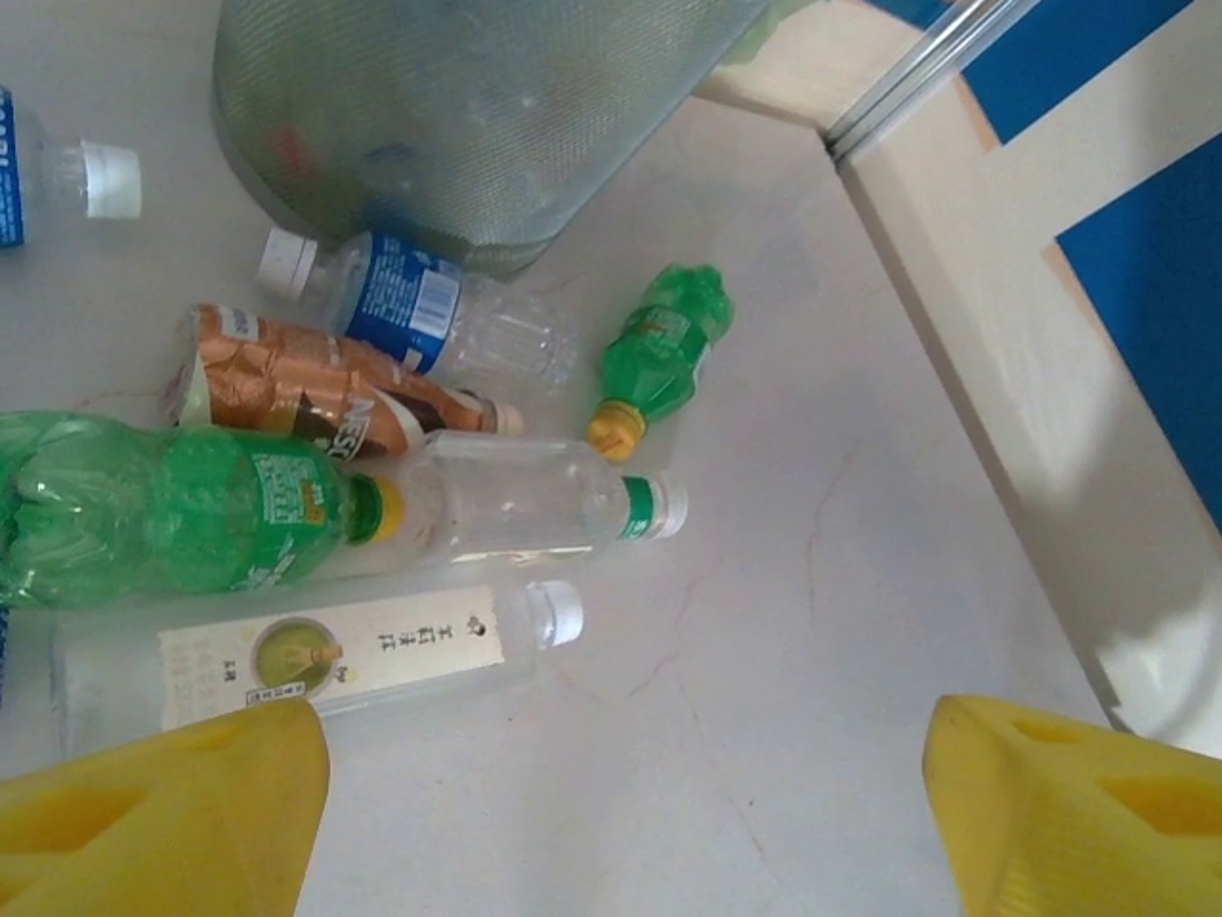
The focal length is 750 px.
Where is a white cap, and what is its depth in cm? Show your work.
Position in the image: (287, 266)
Opposite edges: (276, 292), (296, 236)
Size in pixels = sqrt((296 - 276)^2 + (292 - 236)^2) = 59 px
Physical size: about 2.8 cm
Distance from the camera = focal length * physical size / size in pixels = 750 * 2.8 / 59 = 35.6 cm
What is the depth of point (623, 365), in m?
0.444
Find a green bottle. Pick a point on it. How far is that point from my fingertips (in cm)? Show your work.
Where the fingertips would meet: at (624, 736), depth: about 9.4 cm
Green bottle: at (684, 314), depth: about 46.6 cm
Forward = object depth - fingertip depth = 46.6 - 9.4 = 37.2 cm
Right of the fingertips: about 4.3 cm
Down from the fingertips: about -12.3 cm
Total distance = sqrt(forward^2 + right^2 + down^2) = sqrt(37.2^2 + 4.3^2 + (-12.3)^2) = 39.4 cm
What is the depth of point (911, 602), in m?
0.569
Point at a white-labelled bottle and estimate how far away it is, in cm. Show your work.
Position in the image: (455, 325)
Opposite edges: (267, 246), (570, 373)
Size in pixels = sqrt((570 - 267)^2 + (373 - 246)^2) = 329 px
Physical size: about 15.7 cm
Distance from the camera = focal length * physical size / size in pixels = 750 * 15.7 / 329 = 35.8 cm
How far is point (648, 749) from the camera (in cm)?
39.3
